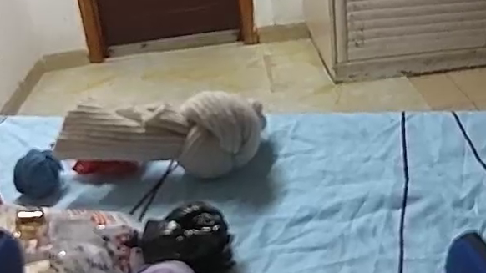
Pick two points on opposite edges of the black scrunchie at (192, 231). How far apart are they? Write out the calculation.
True size ~ 4.3 cm
Opposite edges: (152, 264), (228, 227)
Apparent size = sqrt((228 - 152)**2 + (264 - 227)**2) = 85 px
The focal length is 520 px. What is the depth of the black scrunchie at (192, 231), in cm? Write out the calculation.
Distance from the camera = focal length * true size / apparent size = 520 * 4.3 / 85 = 26.3 cm
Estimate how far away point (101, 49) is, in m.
2.72
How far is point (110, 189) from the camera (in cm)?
35.6
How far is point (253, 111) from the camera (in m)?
0.35
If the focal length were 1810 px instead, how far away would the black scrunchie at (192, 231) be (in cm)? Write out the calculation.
Distance from the camera = focal length * true size / apparent size = 1810 * 4.3 / 85 = 91.6 cm
